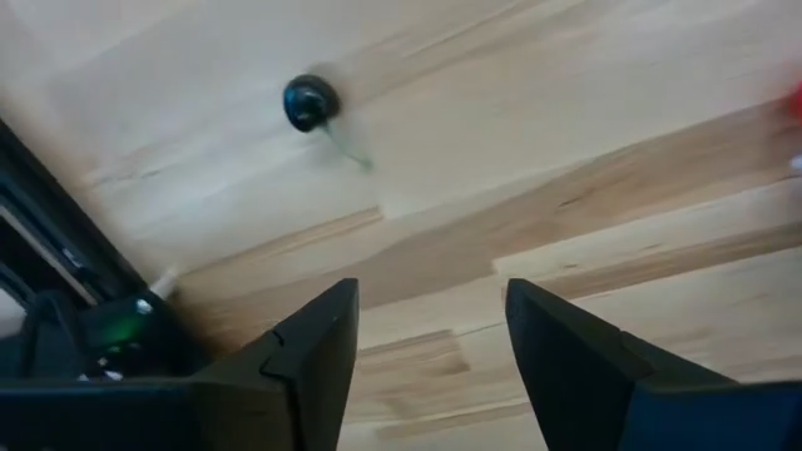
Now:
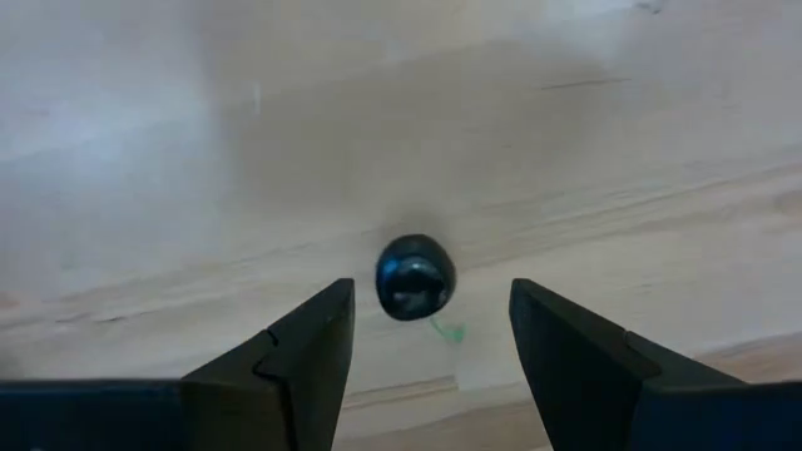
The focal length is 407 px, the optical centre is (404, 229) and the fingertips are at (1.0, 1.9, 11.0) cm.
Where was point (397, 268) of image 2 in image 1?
[296, 95]
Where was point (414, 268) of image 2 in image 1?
[308, 95]
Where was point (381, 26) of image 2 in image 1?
out of view
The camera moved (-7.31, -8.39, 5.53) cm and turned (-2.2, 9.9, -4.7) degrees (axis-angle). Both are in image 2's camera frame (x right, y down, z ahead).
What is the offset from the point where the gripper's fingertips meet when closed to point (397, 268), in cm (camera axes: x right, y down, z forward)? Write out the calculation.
Match in image 1: (296, 95)
Lens distortion: small
Corrected for the turn = (296, 95) rotated by (2.2, -9.9, 4.7) degrees = (227, 56)
Parallax in y = 56 - 268 = -212 px
Pixels from centre = 56 - 229 = -173 px
Depth = (focal length · move down - pixels from centre · move ahead) / parallax = (407 · (-8.39) - (-173) · 5.53) / (-212) = (-3414.73 - (-956.69)) / (-212) = -2458.04 / (-212) = 11.6 cm
Right of the camera = (x - centre x) · depth / focal length = (397 - 404) · 11.6 / 407 = -0.2 cm
Down from the camera = (y - centre y) · depth / focal length = (268 - 229) · 11.6 / 407 = 1.1 cm
Offset = (right, down, depth) - fingertips = (-0.2, 1.1, 11.6) - (1.0, 1.9, 11.0) = (-1.2, -0.8, 0.6) cm
Would the fingertips close on that exact spot? maybe
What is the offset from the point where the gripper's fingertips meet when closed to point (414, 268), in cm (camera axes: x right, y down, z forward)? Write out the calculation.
Match in image 1: (308, 95)
Lens distortion: small
Corrected for the turn = (308, 95) rotated by (2.2, -9.9, 4.7) degrees = (241, 58)
Parallax in y = 58 - 268 = -210 px
Pixels from centre = 58 - 229 = -171 px
Depth = (focal length · move down - pixels from centre · move ahead) / parallax = (407 · (-8.39) - (-171) · 5.53) / (-210) = (-3414.73 - (-945.63)) / (-210) = -2469.1 / (-210) = 11.8 cm
Right of the camera = (x - centre x) · depth / focal length = (414 - 404) · 11.8 / 407 = 0.3 cm
Down from the camera = (y - centre y) · depth / focal length = (268 - 229) · 11.8 / 407 = 1.1 cm
Offset = (right, down, depth) - fingertips = (0.3, 1.1, 11.8) - (1.0, 1.9, 11.0) = (-0.7, -0.8, 0.8) cm
Would the fingertips close on that exact spot? maybe
